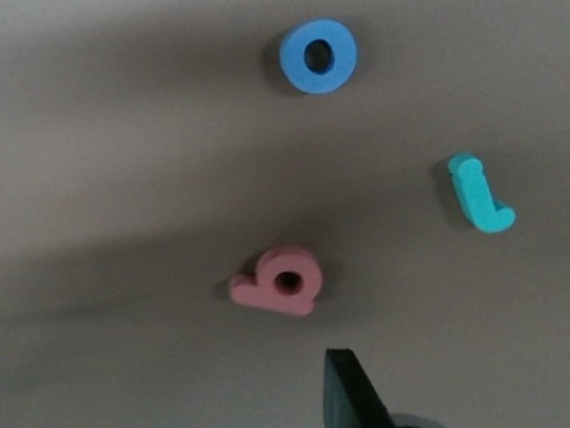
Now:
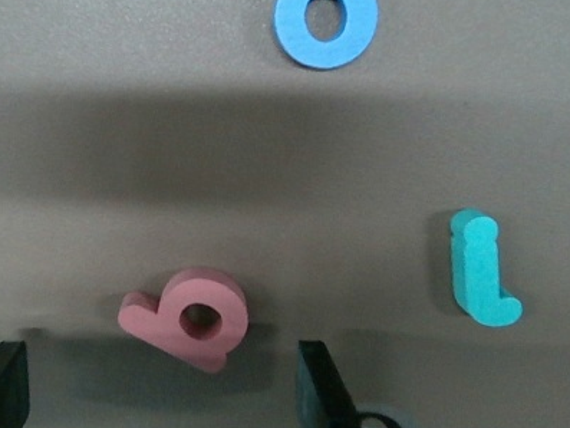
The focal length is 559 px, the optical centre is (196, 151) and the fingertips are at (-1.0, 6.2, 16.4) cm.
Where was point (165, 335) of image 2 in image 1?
[266, 299]
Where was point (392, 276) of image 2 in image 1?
[415, 214]
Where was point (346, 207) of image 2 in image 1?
[371, 177]
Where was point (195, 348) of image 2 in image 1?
[289, 302]
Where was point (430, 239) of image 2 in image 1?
[436, 181]
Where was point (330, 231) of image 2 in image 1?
[364, 196]
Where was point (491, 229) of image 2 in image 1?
[477, 166]
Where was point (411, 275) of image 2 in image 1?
[429, 209]
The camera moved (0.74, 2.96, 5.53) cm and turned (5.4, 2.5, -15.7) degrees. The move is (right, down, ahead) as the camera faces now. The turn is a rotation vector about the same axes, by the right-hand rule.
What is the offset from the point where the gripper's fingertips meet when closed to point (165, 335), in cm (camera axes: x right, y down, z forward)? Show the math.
In image 1: (266, 299)
Lens distortion: small
Corrected for the turn = (266, 299) rotated by (-5.4, -2.5, 15.7) degrees = (192, 366)
Disparity in y = 366 − 335 = 31 px
Pixels from centre = 366 − 151 = 215 px
Depth = (focal length × move down − pixels from centre × move ahead) / disparity = (559 × 2.96 − 215 × 5.53) / 31 = (1654.64 − 1188.95) / 31 = 465.69 / 31 = 15.0 cm
Right of the camera = (x − centre x) × depth / focal length = (165 − 196) × 15.0 / 559 = -0.8 cm
Down from the camera = (y − centre y) × depth / focal length = (335 − 151) × 15.0 / 559 = 4.9 cm
Offset = (right, down, depth) − fingertips = (-0.8, 4.9, 15.0) − (-1.0, 6.2, 16.4) = (0.2, -1.3, -1.4) cm
Would closing now pinch that exact spot? maybe
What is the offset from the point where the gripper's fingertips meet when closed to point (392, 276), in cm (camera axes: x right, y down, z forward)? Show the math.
In image 1: (415, 214)
Lens distortion: small
Corrected for the turn = (415, 214) rotated by (-5.4, -2.5, 15.7) degrees = (359, 320)
Disparity in y = 320 − 276 = 44 px
Pixels from centre = 320 − 151 = 169 px
Depth = (focal length × move down − pixels from centre × move ahead) / disparity = (559 × 2.96 − 169 × 5.53) / 44 = (1654.64 − 934.57) / 44 = 720.07 / 44 = 16.4 cm
Right of the camera = (x − centre x) × depth / focal length = (392 − 196) × 16.4 / 559 = 5.8 cm
Down from the camera = (y − centre y) × depth / focal length = (276 − 151) × 16.4 / 559 = 3.7 cm
Offset = (right, down, depth) − fingertips = (5.8, 3.7, 16.4) − (-1.0, 6.2, 16.4) = (6.8, -2.5, 0.0) cm
Would closing now pinch that exact spot? no
